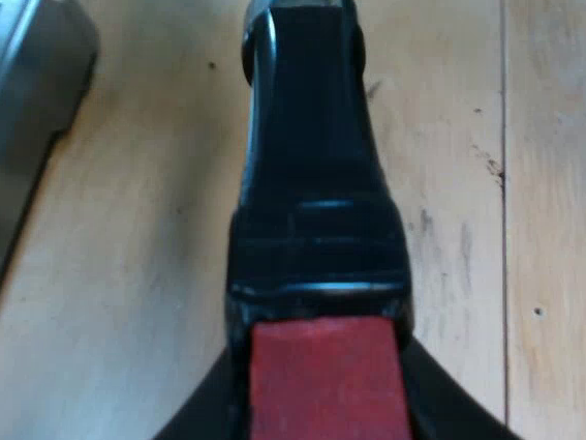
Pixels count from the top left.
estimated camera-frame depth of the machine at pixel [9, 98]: 0.300 metres
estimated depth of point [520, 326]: 0.316 metres
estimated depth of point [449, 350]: 0.308 metres
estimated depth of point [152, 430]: 0.281 metres
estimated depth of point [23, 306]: 0.306 metres
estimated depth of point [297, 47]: 0.121 metres
